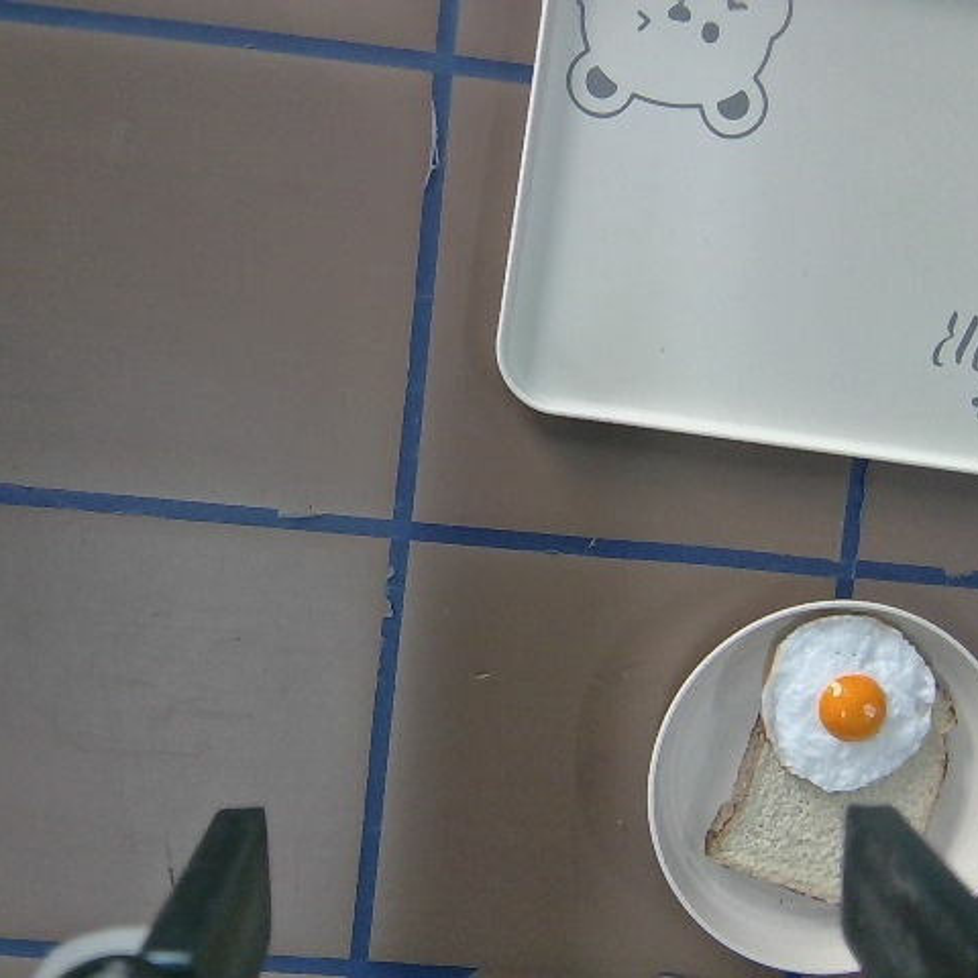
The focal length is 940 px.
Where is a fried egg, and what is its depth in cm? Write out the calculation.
Location: (850, 687)
Opposite edges: (782, 762), (905, 640)
Size in pixels = √((905 - 782)² + (762 - 640)²) = 173 px
Real size ≈ 9.0 cm
Depth = focal length · real size / size in pixels = 940 · 9.0 / 173 = 48.9 cm
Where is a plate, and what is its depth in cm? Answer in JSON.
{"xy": [783, 928], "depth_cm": 51.0}
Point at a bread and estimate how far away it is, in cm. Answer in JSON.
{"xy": [779, 834], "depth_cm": 49.7}
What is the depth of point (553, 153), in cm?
48.1
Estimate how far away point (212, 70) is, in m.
0.471
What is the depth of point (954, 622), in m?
0.515
